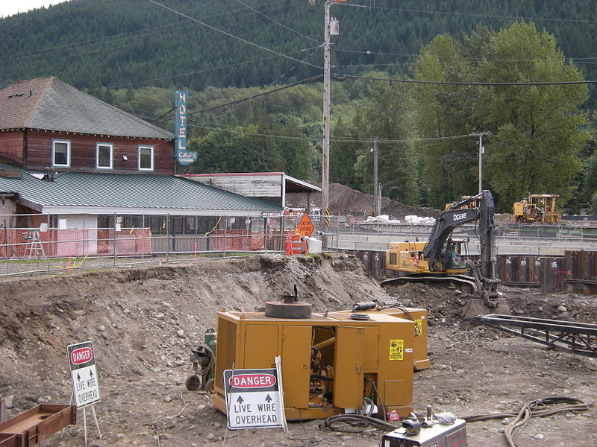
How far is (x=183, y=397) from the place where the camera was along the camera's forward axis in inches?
605

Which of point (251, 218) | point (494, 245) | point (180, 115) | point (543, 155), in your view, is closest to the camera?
point (494, 245)

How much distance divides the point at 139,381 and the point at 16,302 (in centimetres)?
357

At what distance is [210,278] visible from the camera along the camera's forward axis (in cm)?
2344

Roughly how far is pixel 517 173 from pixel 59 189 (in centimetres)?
4617

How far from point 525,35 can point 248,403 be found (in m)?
64.4

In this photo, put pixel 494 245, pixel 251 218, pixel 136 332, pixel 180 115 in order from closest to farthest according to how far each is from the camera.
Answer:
pixel 136 332 → pixel 494 245 → pixel 251 218 → pixel 180 115

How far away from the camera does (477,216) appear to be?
88.5ft

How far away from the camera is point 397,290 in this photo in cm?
3128

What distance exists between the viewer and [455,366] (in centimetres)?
1986

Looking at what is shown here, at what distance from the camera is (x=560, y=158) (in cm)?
6481

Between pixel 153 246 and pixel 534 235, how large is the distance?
29849mm

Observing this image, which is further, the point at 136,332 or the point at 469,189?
the point at 469,189

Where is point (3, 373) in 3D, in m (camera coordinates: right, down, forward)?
(-6.17, 3.14, 14.94)

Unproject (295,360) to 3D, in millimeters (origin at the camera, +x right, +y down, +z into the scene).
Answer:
(-60, 2458, 12820)

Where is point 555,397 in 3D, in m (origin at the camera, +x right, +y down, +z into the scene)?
(5.68, 3.85, 15.78)

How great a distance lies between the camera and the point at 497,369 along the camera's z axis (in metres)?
19.3

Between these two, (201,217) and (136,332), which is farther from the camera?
(201,217)

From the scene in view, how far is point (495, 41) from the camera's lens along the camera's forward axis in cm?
7175

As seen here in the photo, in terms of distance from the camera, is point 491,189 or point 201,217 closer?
point 201,217

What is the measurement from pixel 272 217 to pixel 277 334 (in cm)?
1644

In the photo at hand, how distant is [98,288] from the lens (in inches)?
773

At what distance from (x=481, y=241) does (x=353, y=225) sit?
82.8 ft
